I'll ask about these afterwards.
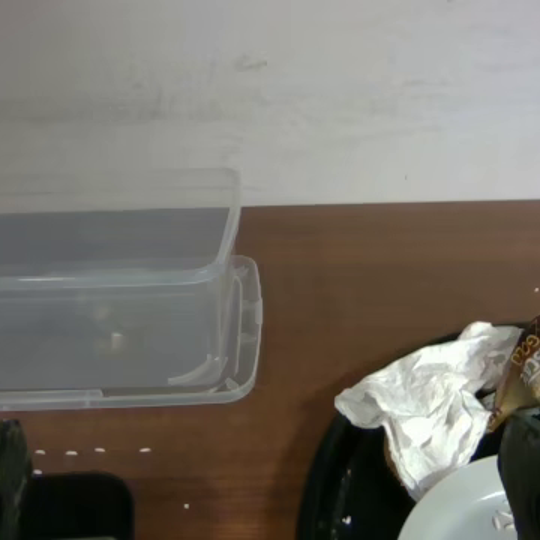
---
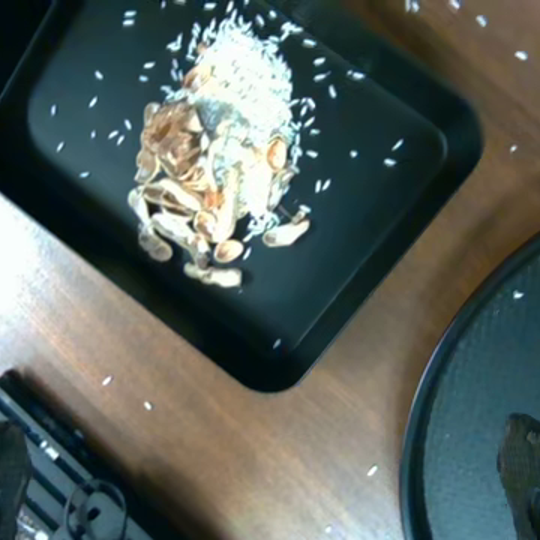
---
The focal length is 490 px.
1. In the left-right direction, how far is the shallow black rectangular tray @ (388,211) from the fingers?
I'd say 7.0 cm to the right.
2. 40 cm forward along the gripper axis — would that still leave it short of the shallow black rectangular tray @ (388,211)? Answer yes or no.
no
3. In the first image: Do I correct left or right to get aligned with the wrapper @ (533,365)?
My answer: right.
